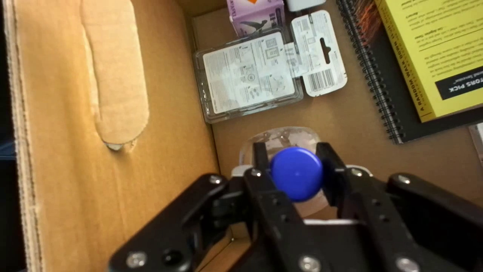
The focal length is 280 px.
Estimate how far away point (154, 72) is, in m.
0.245
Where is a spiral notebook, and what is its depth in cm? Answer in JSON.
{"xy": [400, 124], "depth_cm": 30.8}
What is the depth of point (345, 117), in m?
0.328
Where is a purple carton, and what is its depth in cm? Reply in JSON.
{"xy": [257, 16], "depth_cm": 31.6}
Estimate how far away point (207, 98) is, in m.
0.346
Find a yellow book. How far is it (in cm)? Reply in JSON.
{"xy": [448, 53], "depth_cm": 27.8}
